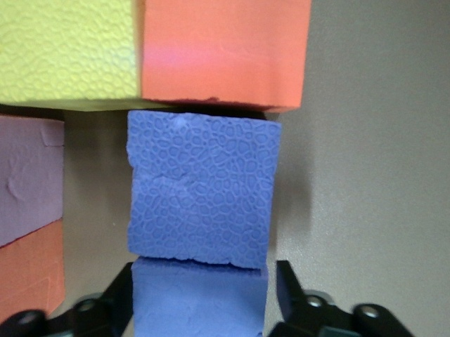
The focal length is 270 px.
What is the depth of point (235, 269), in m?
0.114
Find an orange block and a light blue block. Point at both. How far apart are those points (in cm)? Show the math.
Orange block: pixel (218, 52), depth: about 10.1 cm
Light blue block: pixel (188, 298), depth: about 11.4 cm
Gap across the image: about 9.9 cm
Depth gap = 11.4 - 10.1 = 1.3 cm
Straight-line distance = sqrt(gap across the image^2 + depth gap^2) = sqrt(9.9^2 + 1.3^2) = 10.0 cm
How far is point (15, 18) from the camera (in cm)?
10.0
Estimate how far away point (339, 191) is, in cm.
16.3
